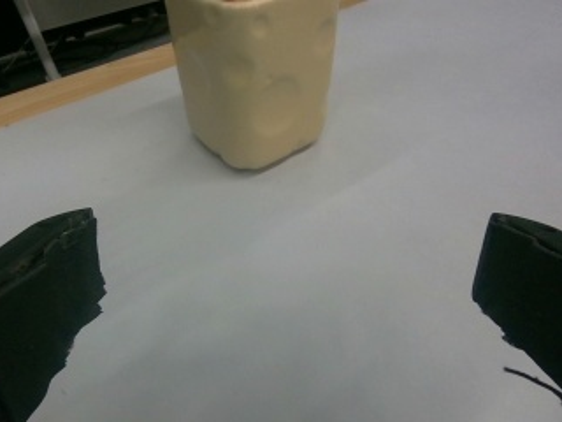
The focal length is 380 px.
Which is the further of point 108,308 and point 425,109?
point 425,109

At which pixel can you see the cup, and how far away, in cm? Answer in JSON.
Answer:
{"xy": [257, 80], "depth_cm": 20.9}

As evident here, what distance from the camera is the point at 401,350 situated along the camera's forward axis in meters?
0.182

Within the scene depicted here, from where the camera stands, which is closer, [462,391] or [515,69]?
[462,391]

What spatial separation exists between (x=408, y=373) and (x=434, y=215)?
103mm

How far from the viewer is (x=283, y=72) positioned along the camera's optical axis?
217 millimetres

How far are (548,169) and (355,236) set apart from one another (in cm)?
15.0

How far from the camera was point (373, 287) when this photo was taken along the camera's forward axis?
205 millimetres

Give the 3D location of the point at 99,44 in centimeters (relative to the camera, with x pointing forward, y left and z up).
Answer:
(176.3, 87.5, 79.9)

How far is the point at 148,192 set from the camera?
0.250 metres

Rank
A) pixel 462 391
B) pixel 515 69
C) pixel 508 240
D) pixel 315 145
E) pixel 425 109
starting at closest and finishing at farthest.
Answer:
pixel 508 240
pixel 462 391
pixel 315 145
pixel 425 109
pixel 515 69

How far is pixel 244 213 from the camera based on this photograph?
0.782ft

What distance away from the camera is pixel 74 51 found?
5.624 feet

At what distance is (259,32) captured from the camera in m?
0.192

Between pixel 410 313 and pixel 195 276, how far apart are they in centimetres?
11.2

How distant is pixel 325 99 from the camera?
0.845 feet

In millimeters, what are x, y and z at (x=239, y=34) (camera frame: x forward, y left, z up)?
(189, 21, 88)

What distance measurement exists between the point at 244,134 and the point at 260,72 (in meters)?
0.040
